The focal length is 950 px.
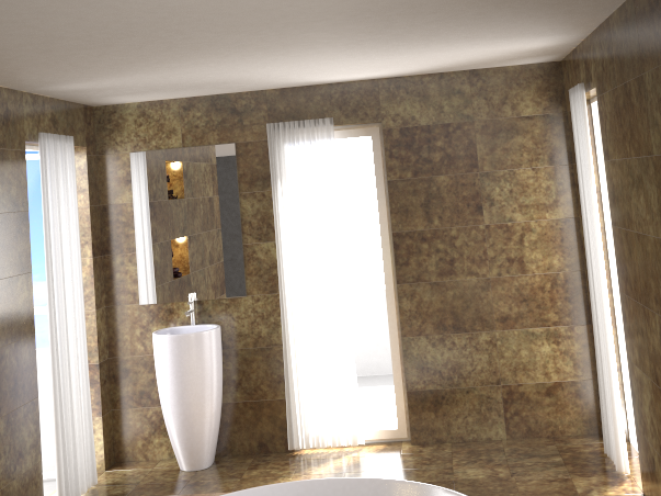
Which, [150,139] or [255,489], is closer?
[255,489]

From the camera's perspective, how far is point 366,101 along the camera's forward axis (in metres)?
6.57

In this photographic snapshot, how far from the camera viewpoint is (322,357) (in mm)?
6730

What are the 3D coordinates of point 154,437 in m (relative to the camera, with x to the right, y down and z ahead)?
(-1.23, 1.29, 6.90)

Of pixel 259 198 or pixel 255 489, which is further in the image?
pixel 259 198

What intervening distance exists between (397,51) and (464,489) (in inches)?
93.7

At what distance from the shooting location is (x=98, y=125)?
6.79 meters

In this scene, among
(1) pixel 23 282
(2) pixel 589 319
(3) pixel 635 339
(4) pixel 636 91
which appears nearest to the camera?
(4) pixel 636 91

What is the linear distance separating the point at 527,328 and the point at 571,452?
2.70ft

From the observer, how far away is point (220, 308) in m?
6.79

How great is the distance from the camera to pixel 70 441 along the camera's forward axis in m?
6.02

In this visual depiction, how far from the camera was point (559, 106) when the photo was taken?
644 centimetres

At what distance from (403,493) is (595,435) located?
1917 millimetres

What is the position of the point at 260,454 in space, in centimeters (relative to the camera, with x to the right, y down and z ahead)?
(-48, 138, 681)

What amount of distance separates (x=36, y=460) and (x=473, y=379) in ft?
9.27

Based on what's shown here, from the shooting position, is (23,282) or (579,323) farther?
(579,323)

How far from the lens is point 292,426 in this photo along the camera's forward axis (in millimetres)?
6740

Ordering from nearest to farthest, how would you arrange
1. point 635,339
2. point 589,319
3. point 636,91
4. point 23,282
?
point 636,91 < point 635,339 < point 23,282 < point 589,319

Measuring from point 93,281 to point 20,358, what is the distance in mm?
1250

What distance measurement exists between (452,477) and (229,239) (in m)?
2.16

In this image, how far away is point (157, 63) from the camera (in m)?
4.92

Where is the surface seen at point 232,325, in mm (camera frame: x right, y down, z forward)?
(-681, 522, 6790)

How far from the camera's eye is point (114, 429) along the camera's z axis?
693cm
